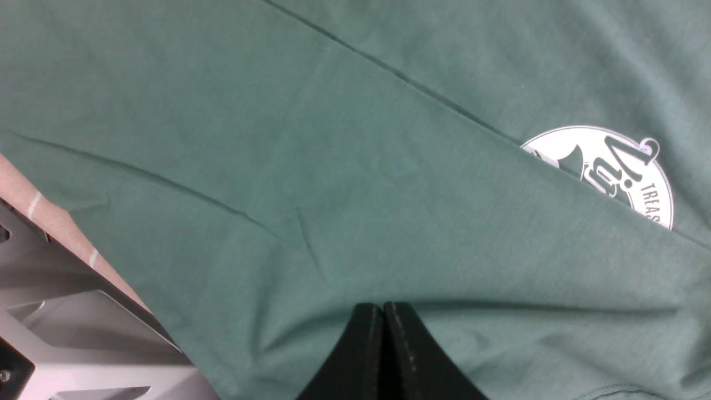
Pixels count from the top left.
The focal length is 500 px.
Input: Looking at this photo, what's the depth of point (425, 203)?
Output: 0.249 m
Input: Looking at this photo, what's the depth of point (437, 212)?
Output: 0.248 m
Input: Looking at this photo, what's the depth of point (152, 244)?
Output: 0.282 m
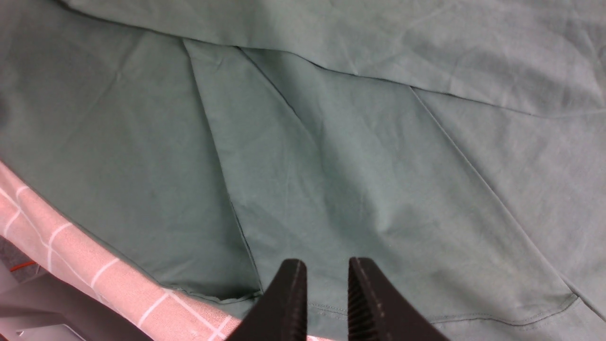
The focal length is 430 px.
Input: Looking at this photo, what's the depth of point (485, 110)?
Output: 0.353 m
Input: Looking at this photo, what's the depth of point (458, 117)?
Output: 0.353 m
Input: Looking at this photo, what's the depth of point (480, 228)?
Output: 0.335 m
